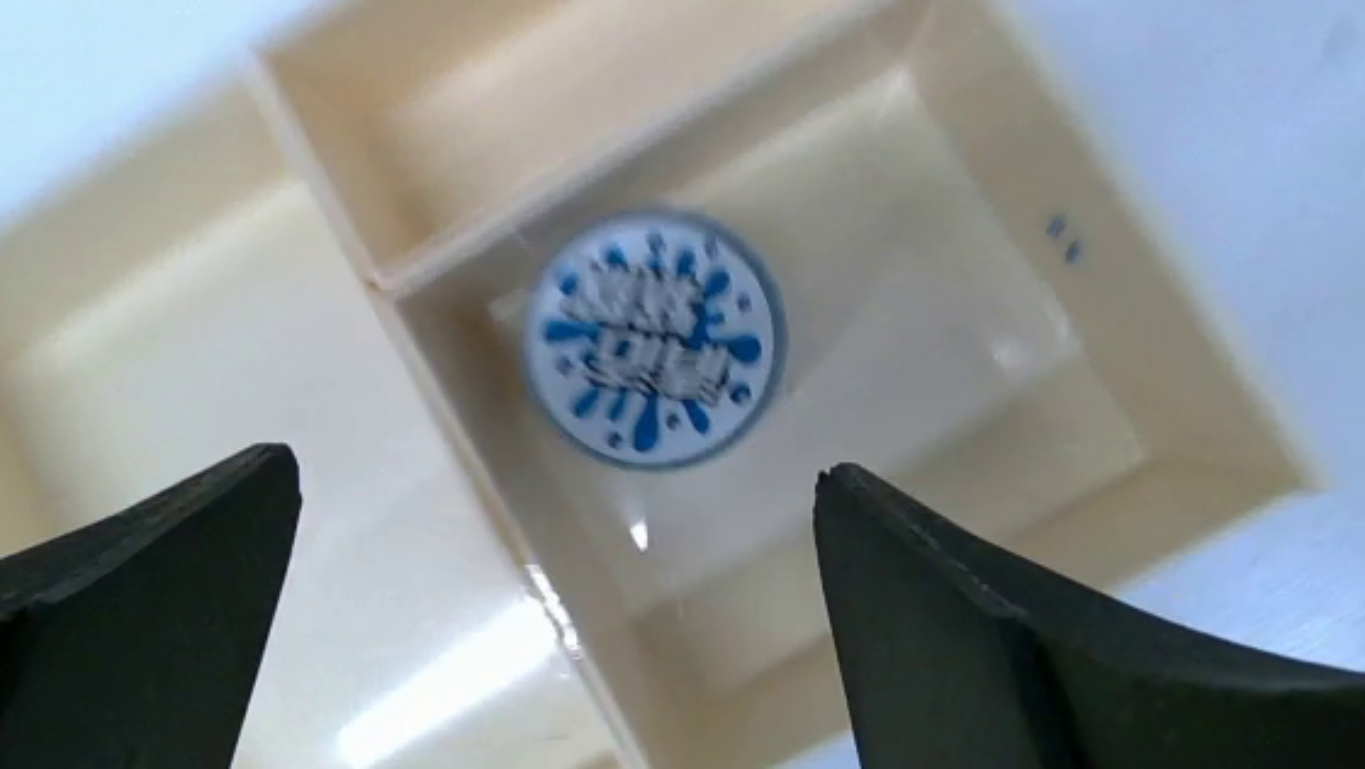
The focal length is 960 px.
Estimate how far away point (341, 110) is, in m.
0.298
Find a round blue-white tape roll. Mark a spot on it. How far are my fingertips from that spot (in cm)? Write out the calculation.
Where the fingertips would meet: pixel (549, 476), depth ≈ 14.9 cm
Round blue-white tape roll: pixel (655, 312), depth ≈ 23.6 cm
Ahead = object depth - fingertip depth = 23.6 - 14.9 = 8.7 cm
Right of the fingertips ≈ 2.3 cm
Down from the fingertips ≈ -3.1 cm
Total distance = √(ahead² + right² + down²) = √(8.7² + 2.3² + (-3.1)²) = 9.5 cm
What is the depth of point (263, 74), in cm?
26.2
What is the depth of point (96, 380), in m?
0.333
